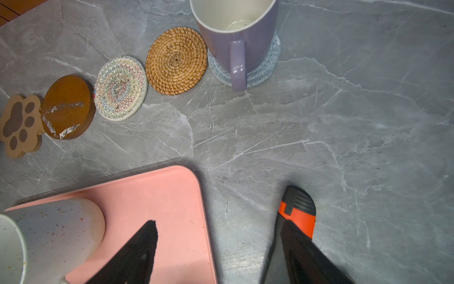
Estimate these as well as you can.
Do I correct left or right to get aligned with the blue coaster @ column 262, row 72?
right

sideways + vertical offset from gripper axis to the speckled cup @ column 52, row 234
18.4 cm to the left, 8.0 cm down

Approach-axis distance from fingertips to the tan rattan coaster @ column 175, row 64, please.
21.3 cm

Is the tan rattan coaster @ column 175, row 64 right of the gripper or left of it?
left

What is the vertical displacement of the tan rattan coaster @ column 175, row 64 from the gripper axis in the end effector's frame?
7.1 cm up

Hand frame: the blue coaster @ column 262, row 72's up/down offset from the tool axis?
6.4 cm up

